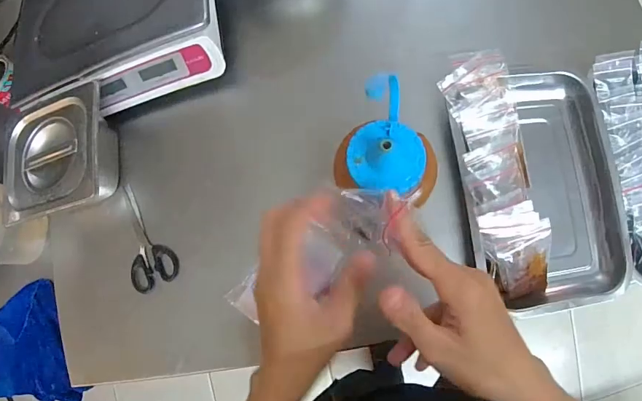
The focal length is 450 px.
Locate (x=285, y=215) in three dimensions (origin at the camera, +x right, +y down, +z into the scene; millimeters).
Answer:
(-24, 10, 300)

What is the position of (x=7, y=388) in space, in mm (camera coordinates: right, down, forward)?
(-576, 311, 613)

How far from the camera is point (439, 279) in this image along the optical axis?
26.9 cm

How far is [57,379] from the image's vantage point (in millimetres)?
599

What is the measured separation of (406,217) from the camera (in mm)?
285

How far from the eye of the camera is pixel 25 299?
639mm

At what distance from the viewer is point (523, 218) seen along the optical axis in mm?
466

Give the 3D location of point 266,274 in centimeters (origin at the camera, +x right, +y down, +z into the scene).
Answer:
(-3.6, 4.9, 29.5)

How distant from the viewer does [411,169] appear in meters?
0.328

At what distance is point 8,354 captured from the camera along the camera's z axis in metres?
0.614

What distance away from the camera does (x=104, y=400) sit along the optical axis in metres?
1.318

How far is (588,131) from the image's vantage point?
505mm
